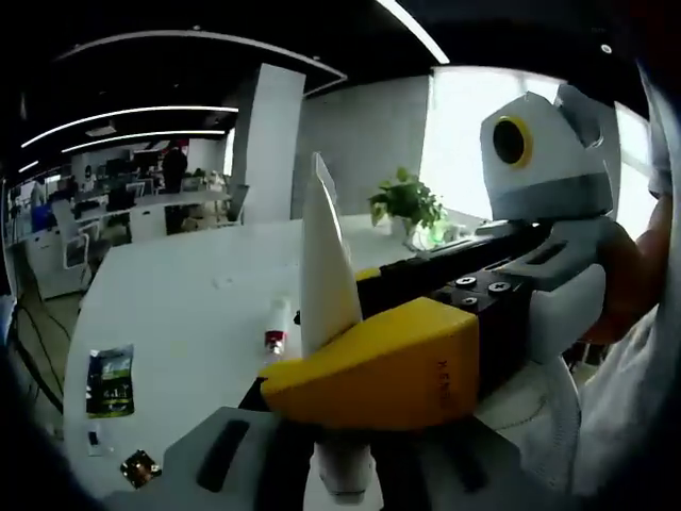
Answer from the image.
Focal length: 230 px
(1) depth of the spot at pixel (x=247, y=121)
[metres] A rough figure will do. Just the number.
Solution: 2.3
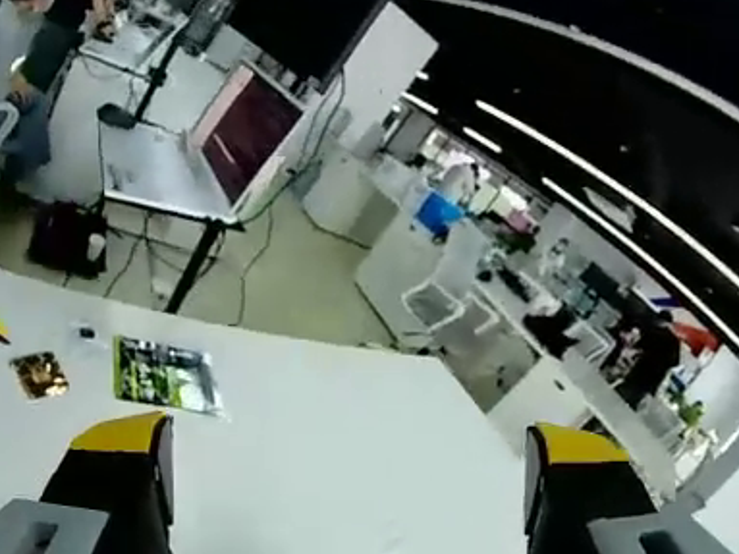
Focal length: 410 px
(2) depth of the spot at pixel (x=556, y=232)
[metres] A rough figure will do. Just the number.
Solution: 5.6
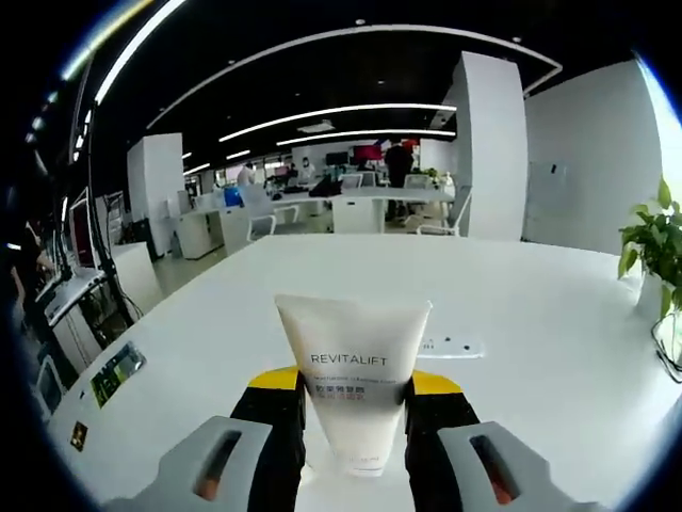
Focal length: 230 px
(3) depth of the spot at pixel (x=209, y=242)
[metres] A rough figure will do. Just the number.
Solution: 3.1
